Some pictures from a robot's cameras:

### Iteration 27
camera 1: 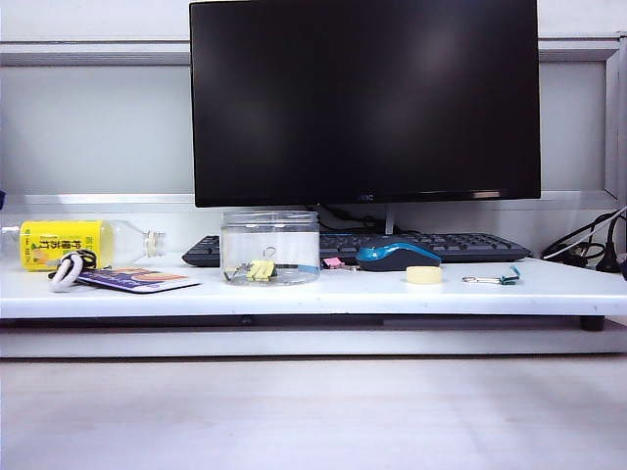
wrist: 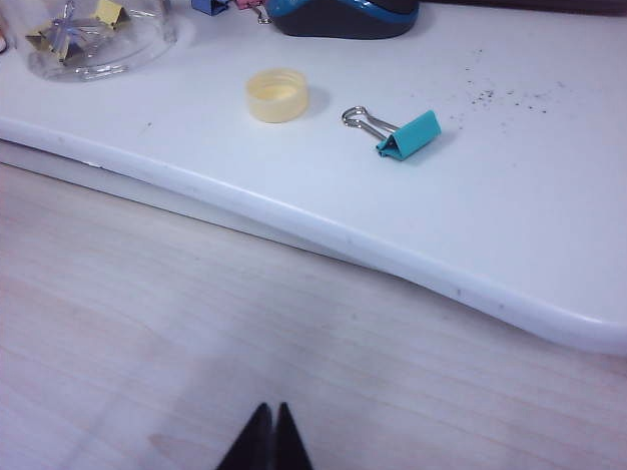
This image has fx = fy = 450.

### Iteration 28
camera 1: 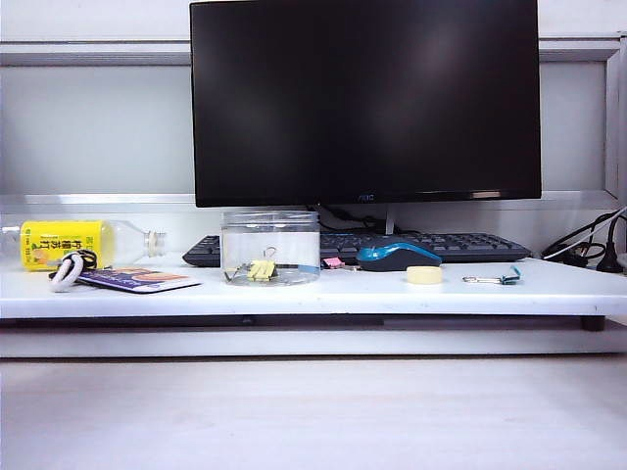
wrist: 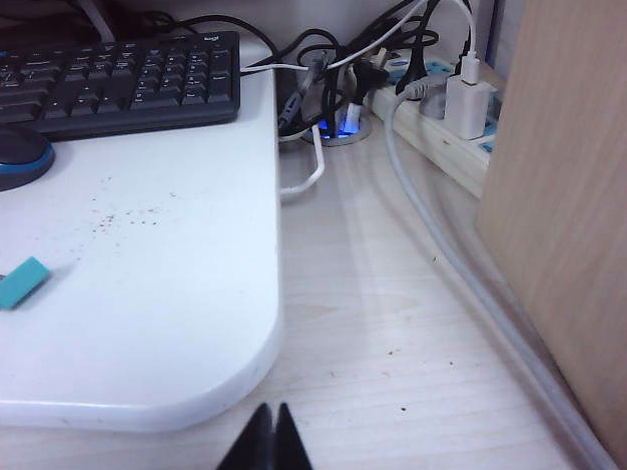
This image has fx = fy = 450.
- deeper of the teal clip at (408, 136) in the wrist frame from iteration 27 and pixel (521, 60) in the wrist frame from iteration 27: pixel (521, 60) in the wrist frame from iteration 27
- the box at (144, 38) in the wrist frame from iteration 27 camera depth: 10.8 inches
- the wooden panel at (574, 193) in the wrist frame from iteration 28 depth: 8.2 inches
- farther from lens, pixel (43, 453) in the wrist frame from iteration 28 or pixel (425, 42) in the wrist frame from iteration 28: pixel (425, 42) in the wrist frame from iteration 28
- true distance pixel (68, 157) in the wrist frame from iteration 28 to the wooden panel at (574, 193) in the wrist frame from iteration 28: 12.6 inches
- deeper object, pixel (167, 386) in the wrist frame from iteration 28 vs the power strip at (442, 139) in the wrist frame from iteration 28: the power strip at (442, 139) in the wrist frame from iteration 28
